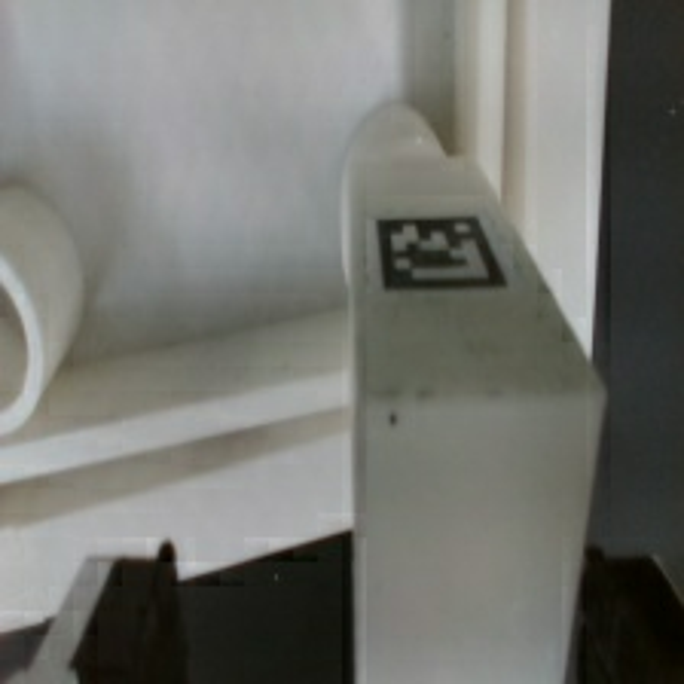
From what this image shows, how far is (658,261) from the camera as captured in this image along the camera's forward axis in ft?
0.549

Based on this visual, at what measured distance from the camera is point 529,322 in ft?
0.234

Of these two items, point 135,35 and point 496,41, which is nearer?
point 496,41

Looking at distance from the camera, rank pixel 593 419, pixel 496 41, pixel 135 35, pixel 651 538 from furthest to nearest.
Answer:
pixel 651 538
pixel 135 35
pixel 496 41
pixel 593 419

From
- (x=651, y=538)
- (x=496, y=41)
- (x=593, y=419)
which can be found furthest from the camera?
(x=651, y=538)

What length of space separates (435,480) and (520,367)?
14 millimetres

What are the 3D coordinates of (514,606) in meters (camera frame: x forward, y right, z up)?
(0.070, 0.024, -0.022)

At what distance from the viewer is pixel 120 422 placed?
0.141 meters

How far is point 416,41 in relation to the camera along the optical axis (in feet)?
0.471

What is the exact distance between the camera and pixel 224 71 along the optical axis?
0.143 metres

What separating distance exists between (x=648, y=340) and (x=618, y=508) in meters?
0.042

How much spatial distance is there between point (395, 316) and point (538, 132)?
0.235 ft

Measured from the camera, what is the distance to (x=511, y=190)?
0.423 feet

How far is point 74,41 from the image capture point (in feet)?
0.453

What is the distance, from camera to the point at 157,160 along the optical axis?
0.148 metres

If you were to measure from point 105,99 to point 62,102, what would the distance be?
1.2 centimetres

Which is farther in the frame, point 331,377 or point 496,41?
point 331,377

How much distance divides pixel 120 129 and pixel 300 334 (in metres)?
0.064

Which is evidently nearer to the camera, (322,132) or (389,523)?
(389,523)

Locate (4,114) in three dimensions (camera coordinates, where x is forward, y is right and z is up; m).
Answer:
(0.141, -0.101, 0.037)

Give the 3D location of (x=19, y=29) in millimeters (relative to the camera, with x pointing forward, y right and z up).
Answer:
(136, -93, 49)

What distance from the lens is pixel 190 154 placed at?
0.148 meters

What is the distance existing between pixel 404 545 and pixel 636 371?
149 millimetres
